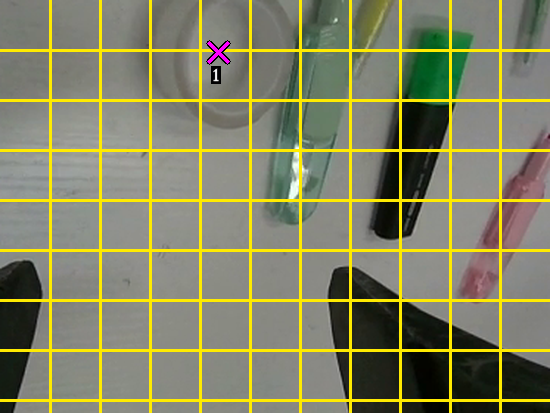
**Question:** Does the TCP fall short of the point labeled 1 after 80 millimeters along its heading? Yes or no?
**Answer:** Yes.

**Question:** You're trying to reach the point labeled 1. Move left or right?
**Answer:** Right.

